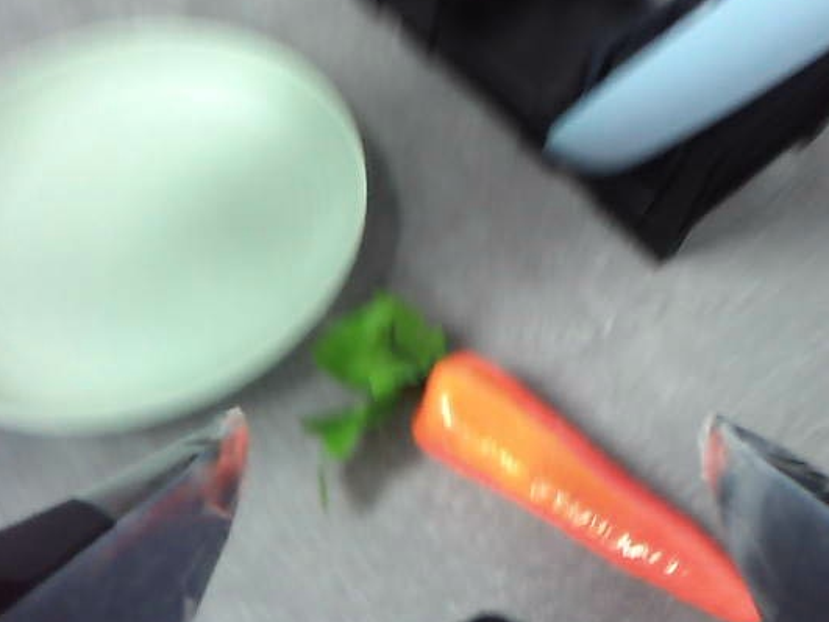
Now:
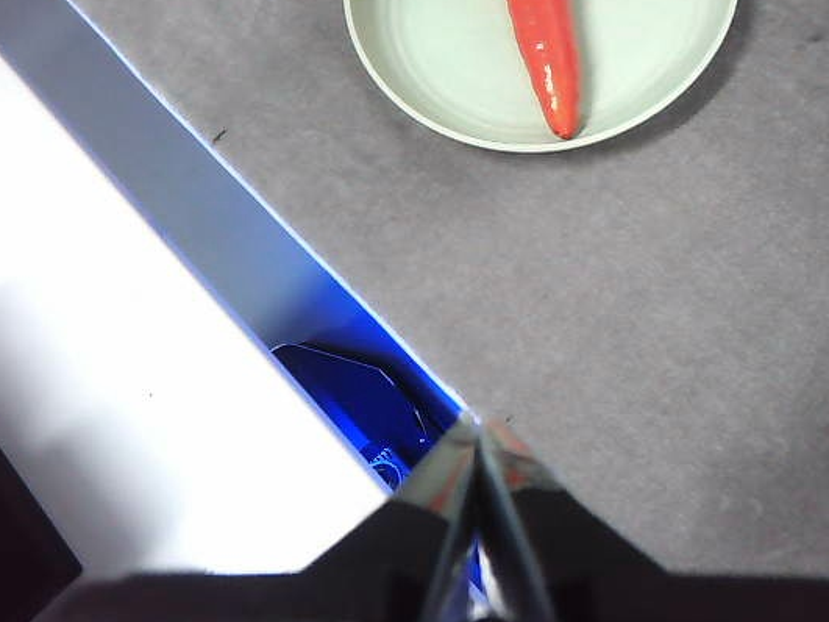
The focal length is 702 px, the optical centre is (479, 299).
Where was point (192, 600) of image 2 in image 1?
on the gripper
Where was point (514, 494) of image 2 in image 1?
on the gripper
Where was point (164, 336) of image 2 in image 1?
out of view
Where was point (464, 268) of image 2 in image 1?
out of view
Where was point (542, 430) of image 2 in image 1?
out of view
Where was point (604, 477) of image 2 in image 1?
out of view
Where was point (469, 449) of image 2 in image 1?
on the gripper
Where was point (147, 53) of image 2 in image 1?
out of view
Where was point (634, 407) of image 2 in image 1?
out of view
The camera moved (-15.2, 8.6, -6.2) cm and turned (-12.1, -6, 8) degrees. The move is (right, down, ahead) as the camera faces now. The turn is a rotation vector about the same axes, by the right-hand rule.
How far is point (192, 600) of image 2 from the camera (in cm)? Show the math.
In image 1: it moves with the camera, so can't triangulate
Depth by eye ~ 5.5 cm
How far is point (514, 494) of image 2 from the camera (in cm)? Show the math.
In image 1: it moves with the camera, so can't triangulate
Depth by eye ~ 9.8 cm
